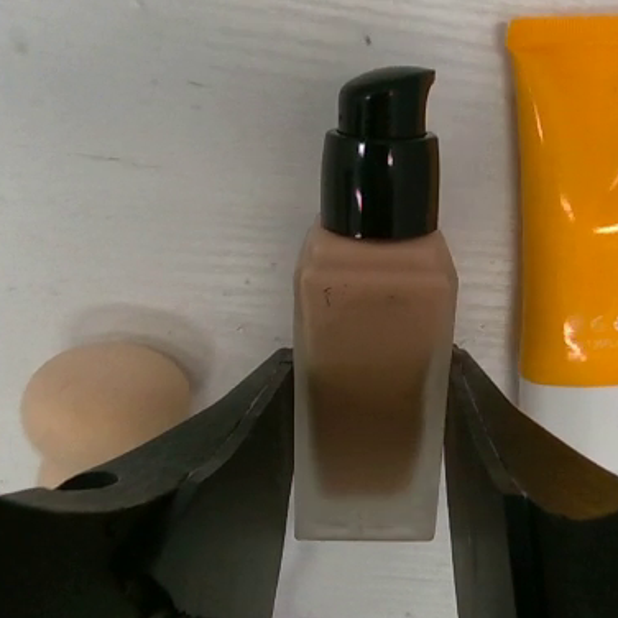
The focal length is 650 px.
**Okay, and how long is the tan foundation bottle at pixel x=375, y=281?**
Around 10 cm long.

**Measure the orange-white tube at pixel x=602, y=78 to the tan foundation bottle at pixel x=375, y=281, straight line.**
The distance is about 8 cm.

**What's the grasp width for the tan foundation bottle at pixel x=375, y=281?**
That'd be about 3 cm.

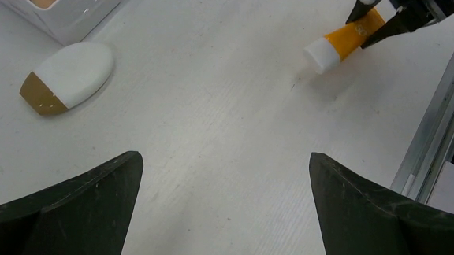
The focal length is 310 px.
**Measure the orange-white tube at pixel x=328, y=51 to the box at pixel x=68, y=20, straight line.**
The distance is about 27 cm.

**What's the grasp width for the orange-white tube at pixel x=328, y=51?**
That'd be about 3 cm.

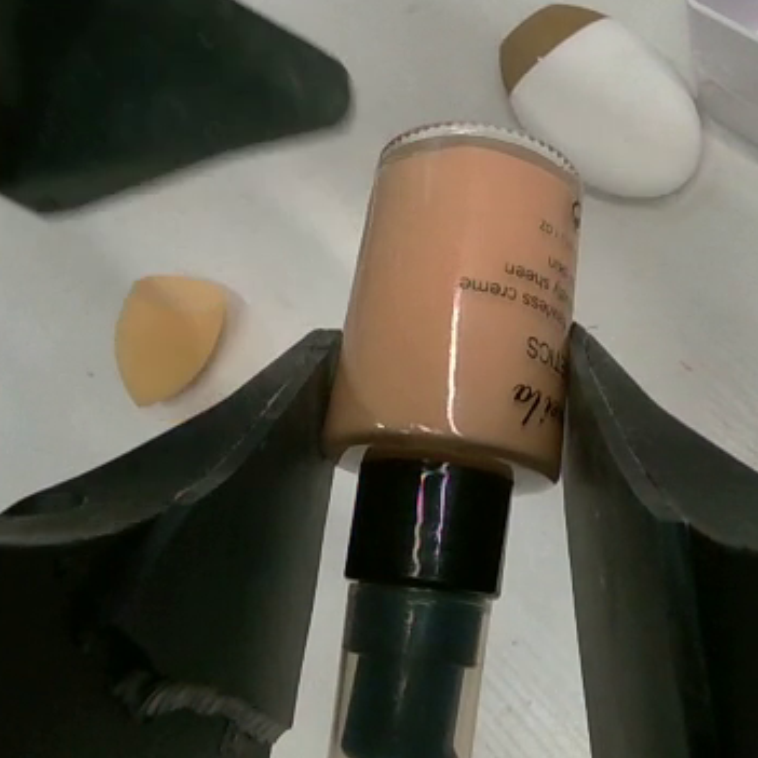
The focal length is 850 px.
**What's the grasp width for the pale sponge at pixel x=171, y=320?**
That'd be about 4 cm.

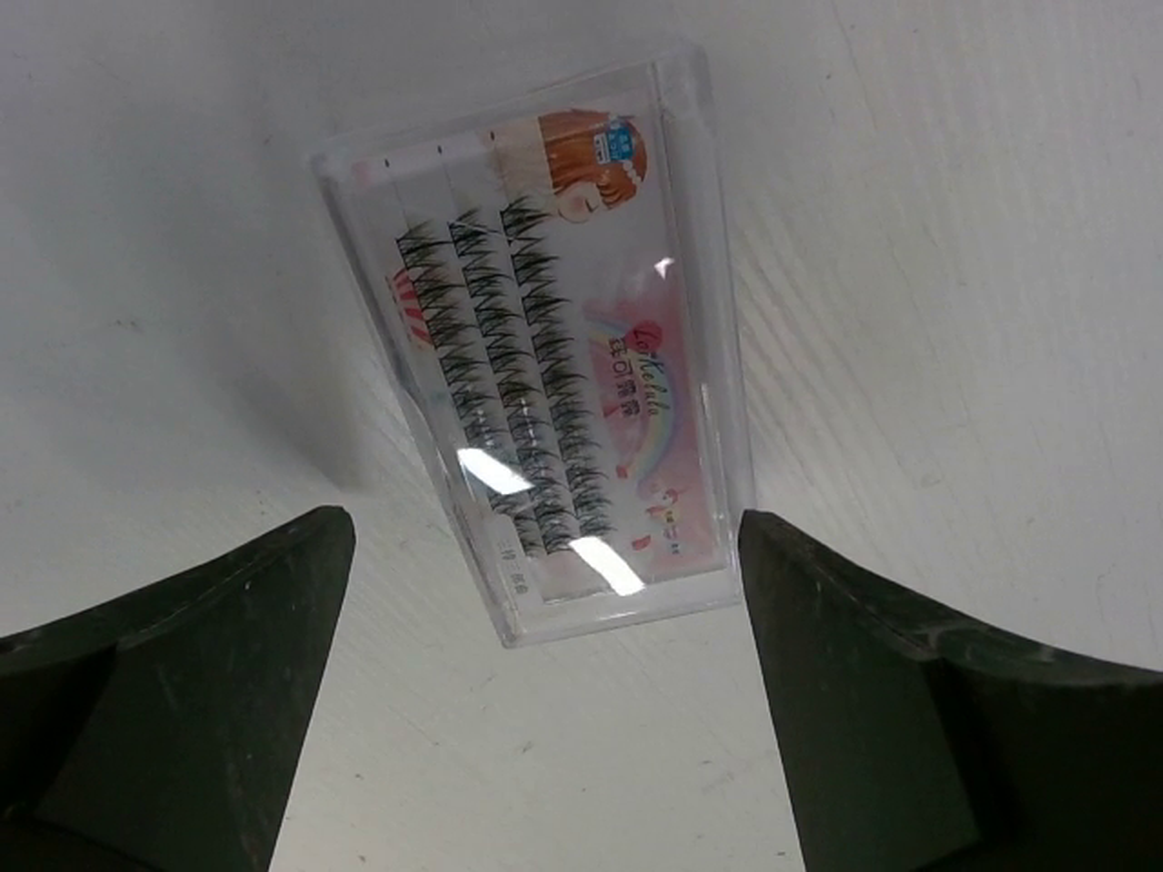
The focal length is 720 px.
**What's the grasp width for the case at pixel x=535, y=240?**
That'd be about 7 cm.

